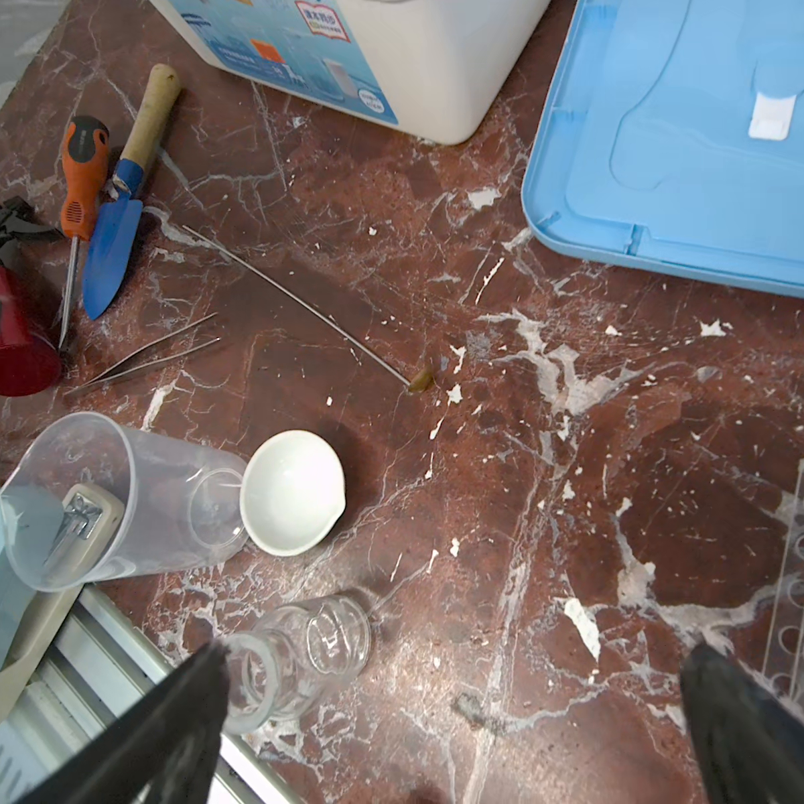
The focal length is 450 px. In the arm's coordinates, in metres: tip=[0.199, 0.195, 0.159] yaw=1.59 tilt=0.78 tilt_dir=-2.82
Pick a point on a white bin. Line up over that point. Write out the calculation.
White bin: pixel (405, 62)
Spot straight below the gripper: (527, 589)
Offset right in the image ≈ -0.044 m
Offset up in the image ≈ 0.260 m
Image right, in the arm's axes = (cos(yaw), sin(yaw)) = (cos(1.59), sin(1.59)) = (-0.019, 1.000)
Image up, in the arm's axes = (-sin(yaw), cos(yaw)) = (-1.000, -0.019)
Move = offset right × image right + offset up × image up = -0.044 × (-0.019, 1.000) + 0.260 × (-1.000, -0.019) = (-0.259, -0.049) m
Target = tip + move = (0.199, 0.195) + (-0.259, -0.049) = (-0.060, 0.146) m
Length of the move = √((-0.259)² + (-0.049)²) = 0.264 m
Lined up before moving (within 0.02 m)? 0.264 ≥ 0.02, so no
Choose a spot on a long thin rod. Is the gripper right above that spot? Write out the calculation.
Long thin rod: pixel (208, 241)
Spot straight below the gripper: (527, 589)
Offset right in the image ≈ -0.231 m
Offset up in the image ≈ 0.232 m
Image right, in the arm's axes = (cos(yaw), sin(yaw)) = (cos(1.59), sin(1.59)) = (-0.019, 1.000)
Image up, in the arm's axes = (-sin(yaw), cos(yaw)) = (-1.000, -0.019)
Move = offset right × image right + offset up × image up = -0.231 × (-0.019, 1.000) + 0.232 × (-1.000, -0.019) = (-0.228, -0.235) m
Target = tip + move = (0.199, 0.195) + (-0.228, -0.235) = (-0.029, -0.040) m
Length of the move = √((-0.228)² + (-0.235)²) = 0.327 m
Lined up (within 0.02 m)? 0.327 ≥ 0.02, so no
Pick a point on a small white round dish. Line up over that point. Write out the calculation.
Small white round dish: pixel (293, 478)
Spot straight below the gripper: (527, 589)
Offset right in the image ≈ -0.134 m
Offset up in the image ≈ 0.058 m
Image right, in the arm's axes = (cos(yaw), sin(yaw)) = (cos(1.59), sin(1.59)) = (-0.019, 1.000)
Image up, in the arm's axes = (-sin(yaw), cos(yaw)) = (-1.000, -0.019)
Move = offset right × image right + offset up × image up = -0.134 × (-0.019, 1.000) + 0.058 × (-1.000, -0.019) = (-0.055, -0.135) m
Target = tip + move = (0.199, 0.195) + (-0.055, -0.135) = (0.144, 0.060) m
Length of the move = √((-0.055)² + (-0.135)²) = 0.146 m
Lined up before moving (within 0.02 m)? 0.146 ≥ 0.02, so no
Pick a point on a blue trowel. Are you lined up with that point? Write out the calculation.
Blue trowel: pixel (119, 216)
Spot straight below the gripper: (527, 589)
Offset right in the image ≈ -0.315 m
Offset up in the image ≈ 0.265 m
Image right, in the arm's axes = (cos(yaw), sin(yaw)) = (cos(1.59), sin(1.59)) = (-0.019, 1.000)
Image up, in the arm's axes = (-sin(yaw), cos(yaw)) = (-1.000, -0.019)
Move = offset right × image right + offset up × image up = -0.315 × (-0.019, 1.000) + 0.265 × (-1.000, -0.019) = (-0.259, -0.320) m
Target = tip + move = (0.199, 0.195) + (-0.259, -0.320) = (-0.060, -0.125) m
Length of the move = √((-0.259)² + (-0.320)²) = 0.412 m
Lined up (within 0.02 m)? 0.412 ≥ 0.02, so no
